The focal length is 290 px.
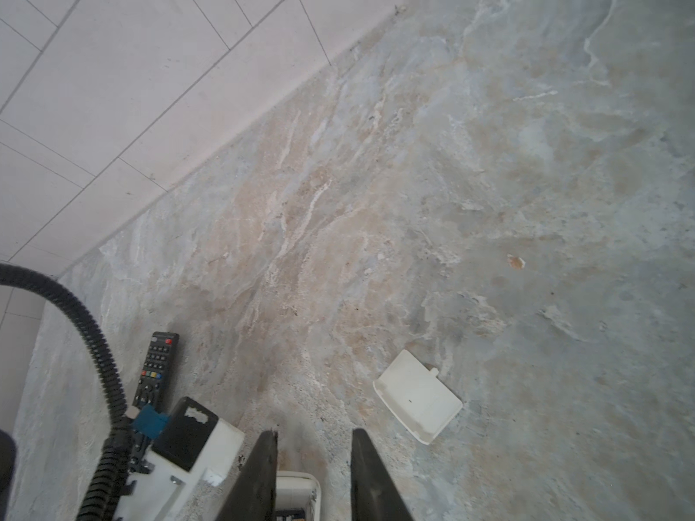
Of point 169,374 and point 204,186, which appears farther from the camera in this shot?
point 204,186

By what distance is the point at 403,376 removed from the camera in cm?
21.1

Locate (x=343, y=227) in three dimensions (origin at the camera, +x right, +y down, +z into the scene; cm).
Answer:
(-0.7, -2.7, 28.2)

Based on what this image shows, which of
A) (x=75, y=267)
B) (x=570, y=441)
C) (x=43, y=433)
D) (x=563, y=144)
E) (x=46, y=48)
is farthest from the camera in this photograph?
(x=75, y=267)

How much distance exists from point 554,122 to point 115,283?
57.3 cm

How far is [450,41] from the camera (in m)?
0.311

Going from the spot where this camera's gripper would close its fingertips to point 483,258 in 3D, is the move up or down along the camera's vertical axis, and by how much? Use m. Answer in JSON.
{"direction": "up", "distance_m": 0.056}

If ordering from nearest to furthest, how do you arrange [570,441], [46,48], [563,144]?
[570,441], [563,144], [46,48]

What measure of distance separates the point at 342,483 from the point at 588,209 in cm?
23.5

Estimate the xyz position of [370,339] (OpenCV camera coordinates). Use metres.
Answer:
(0.016, 0.060, 0.232)

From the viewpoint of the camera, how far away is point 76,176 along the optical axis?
42.4cm

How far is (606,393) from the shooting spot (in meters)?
0.173

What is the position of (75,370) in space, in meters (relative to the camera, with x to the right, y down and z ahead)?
(-0.426, 0.161, 0.393)

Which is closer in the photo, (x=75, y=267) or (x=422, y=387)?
(x=422, y=387)

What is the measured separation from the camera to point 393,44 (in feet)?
1.132

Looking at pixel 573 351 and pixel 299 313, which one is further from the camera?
pixel 299 313

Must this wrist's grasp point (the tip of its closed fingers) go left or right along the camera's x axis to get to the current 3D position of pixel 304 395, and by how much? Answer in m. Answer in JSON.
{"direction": "left", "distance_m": 0.023}

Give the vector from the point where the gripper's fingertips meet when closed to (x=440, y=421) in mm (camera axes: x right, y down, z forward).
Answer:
(73, 41, 103)

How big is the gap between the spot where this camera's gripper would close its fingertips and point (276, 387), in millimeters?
174

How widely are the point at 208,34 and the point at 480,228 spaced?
1.205ft

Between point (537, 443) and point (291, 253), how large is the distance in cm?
23.0

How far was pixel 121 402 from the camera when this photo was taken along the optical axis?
154 millimetres

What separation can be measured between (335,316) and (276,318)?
64mm

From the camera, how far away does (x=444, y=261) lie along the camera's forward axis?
23.3cm

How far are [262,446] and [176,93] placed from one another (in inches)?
17.88

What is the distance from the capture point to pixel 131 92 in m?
0.365

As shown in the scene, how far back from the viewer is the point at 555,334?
191mm
